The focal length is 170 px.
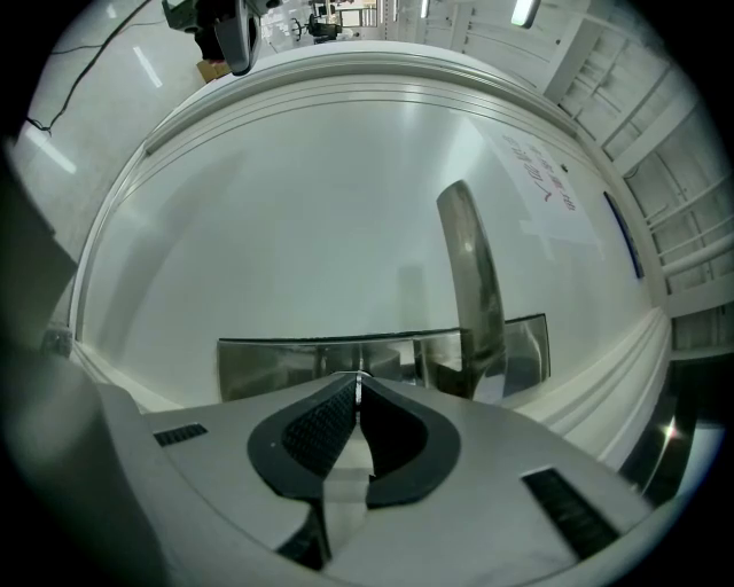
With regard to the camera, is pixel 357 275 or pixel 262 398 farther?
pixel 357 275

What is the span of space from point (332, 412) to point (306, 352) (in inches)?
2.69

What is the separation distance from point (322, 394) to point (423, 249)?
0.475ft

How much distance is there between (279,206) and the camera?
172mm

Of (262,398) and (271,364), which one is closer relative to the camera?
(262,398)

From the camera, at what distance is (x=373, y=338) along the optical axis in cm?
13.9

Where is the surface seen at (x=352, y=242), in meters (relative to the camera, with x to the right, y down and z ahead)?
(-0.013, -0.046, 0.161)

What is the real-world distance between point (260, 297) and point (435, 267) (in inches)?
6.53

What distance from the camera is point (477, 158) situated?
19.7 centimetres

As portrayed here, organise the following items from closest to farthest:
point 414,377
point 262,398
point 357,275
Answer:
point 262,398 < point 414,377 < point 357,275

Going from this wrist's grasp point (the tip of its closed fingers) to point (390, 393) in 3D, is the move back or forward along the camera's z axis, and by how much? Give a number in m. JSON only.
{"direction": "back", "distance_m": 0.030}

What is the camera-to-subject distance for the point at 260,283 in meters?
0.151

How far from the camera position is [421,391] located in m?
0.077

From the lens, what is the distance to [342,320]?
0.143 meters

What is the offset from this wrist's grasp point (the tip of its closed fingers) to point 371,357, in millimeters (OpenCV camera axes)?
(11, -1, 25)

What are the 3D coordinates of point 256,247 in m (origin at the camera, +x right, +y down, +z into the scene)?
(-0.115, -0.046, 0.161)

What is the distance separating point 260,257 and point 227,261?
0.143ft

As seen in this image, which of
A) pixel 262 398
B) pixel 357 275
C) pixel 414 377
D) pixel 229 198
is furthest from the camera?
pixel 229 198

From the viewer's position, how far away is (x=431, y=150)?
0.647 ft

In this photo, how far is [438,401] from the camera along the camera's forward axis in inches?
2.57

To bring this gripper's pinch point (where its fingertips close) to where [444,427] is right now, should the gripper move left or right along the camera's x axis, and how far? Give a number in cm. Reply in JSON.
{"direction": "right", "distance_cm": 3.4}

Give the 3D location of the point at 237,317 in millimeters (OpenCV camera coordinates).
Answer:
(-123, 25, 143)

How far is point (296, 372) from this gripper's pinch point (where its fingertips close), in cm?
5.5

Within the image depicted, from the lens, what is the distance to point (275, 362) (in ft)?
0.425

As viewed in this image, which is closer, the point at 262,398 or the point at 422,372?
the point at 262,398

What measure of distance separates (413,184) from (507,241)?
0.128 meters

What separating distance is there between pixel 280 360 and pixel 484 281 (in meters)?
0.155
